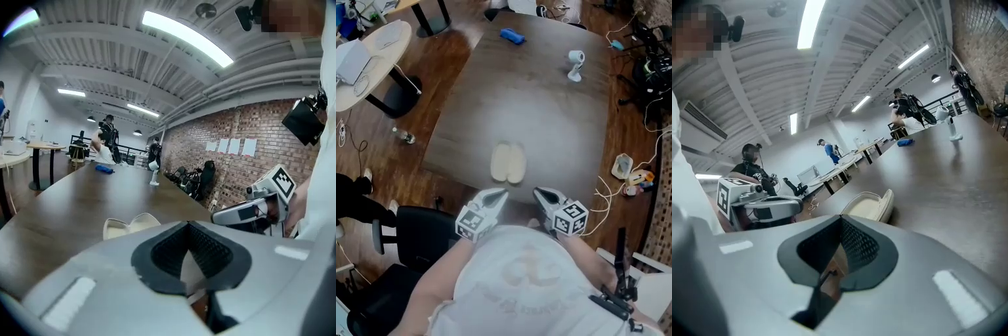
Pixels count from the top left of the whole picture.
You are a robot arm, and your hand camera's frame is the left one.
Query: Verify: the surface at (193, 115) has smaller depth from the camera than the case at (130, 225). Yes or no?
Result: No.
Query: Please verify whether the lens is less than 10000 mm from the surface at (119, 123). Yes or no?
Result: Yes.
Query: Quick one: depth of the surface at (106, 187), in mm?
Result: About 522 mm.
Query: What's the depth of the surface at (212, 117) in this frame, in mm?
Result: About 2190 mm.
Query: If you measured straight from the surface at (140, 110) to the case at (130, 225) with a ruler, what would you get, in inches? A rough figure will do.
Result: About 158 in.
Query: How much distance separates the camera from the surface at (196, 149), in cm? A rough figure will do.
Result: About 254 cm.
